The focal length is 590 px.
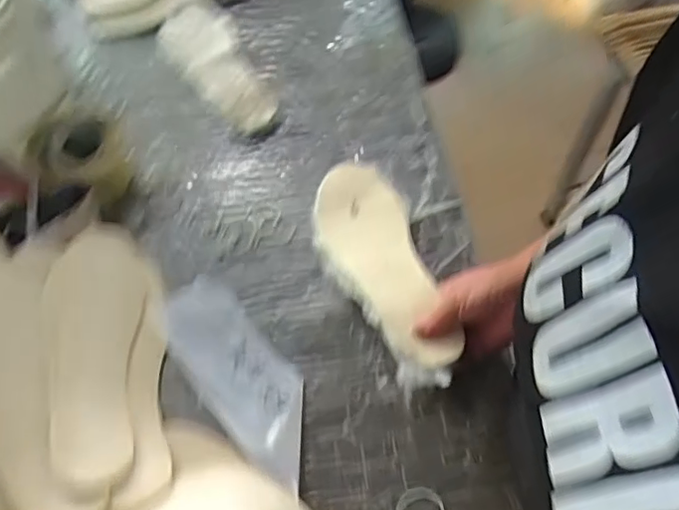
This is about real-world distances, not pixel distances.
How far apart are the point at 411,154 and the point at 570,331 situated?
461 mm

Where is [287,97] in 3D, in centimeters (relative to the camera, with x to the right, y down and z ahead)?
(-7.0, -21.0, 78.9)

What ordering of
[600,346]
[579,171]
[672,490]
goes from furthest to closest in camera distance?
[579,171] → [600,346] → [672,490]

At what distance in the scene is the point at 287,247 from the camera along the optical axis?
0.66m

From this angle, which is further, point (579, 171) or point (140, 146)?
point (579, 171)

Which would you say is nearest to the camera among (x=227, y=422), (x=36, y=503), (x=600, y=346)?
(x=600, y=346)

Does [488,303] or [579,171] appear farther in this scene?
[579,171]

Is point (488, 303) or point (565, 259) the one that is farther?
point (488, 303)

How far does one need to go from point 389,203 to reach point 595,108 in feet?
2.65

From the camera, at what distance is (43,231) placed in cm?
61.5

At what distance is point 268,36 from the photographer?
0.84 m

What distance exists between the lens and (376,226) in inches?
25.81

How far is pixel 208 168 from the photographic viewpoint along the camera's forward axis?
73.7 centimetres

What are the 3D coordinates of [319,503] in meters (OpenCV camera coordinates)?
(-0.018, 0.220, 0.524)

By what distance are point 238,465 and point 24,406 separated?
0.19 meters

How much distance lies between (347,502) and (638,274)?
358 mm

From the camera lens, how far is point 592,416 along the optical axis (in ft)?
0.87

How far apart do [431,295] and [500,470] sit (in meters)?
0.17

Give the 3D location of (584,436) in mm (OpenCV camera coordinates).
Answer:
(110, 81, 265)

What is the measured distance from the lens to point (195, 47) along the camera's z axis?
84.0cm

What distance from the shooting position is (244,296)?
0.63m

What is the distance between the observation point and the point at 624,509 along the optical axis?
0.24 m

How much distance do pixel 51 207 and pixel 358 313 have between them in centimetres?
36.9
